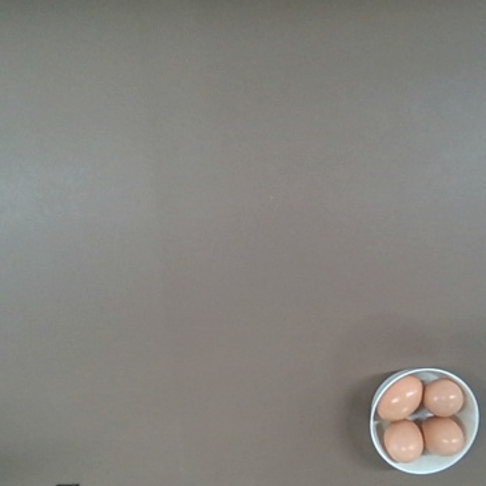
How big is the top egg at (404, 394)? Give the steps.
True size ≈ 5.8 cm
Edges: (382, 418), (419, 380)
Size in the image = √((419 − 382)² + (418 − 380)²) = 53 px
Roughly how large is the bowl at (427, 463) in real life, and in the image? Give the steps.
True size ≈ 11.6 cm
Edges: (370, 421), (478, 421)
Size in the image = 478 − 370 = 108 px
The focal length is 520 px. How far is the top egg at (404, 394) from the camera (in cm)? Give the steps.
Distance = focal length × true size ÷ size in the image = 520 × 5.8 ÷ 53 = 56.9 cm
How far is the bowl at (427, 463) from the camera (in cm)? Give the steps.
Distance = focal length × true size ÷ size in the image = 520 × 11.6 ÷ 108 = 55.9 cm
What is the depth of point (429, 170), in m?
0.560
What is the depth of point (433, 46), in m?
0.542
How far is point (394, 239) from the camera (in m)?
0.569
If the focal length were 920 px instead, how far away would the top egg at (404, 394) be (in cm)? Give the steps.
Distance = focal length × true size ÷ size in the image = 920 × 5.8 ÷ 53 = 100.7 cm
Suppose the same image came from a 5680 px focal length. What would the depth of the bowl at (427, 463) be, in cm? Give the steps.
Distance = focal length × true size ÷ size in the image = 5680 × 11.6 ÷ 108 = 610.1 cm
